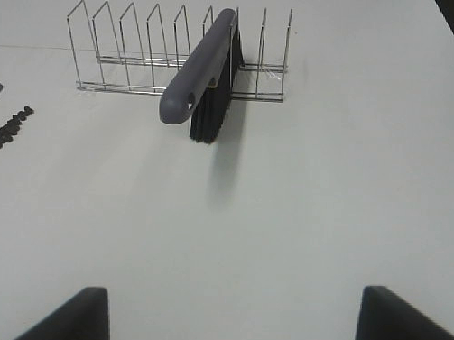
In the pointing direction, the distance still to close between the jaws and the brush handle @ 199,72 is 371mm.
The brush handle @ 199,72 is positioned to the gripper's left.
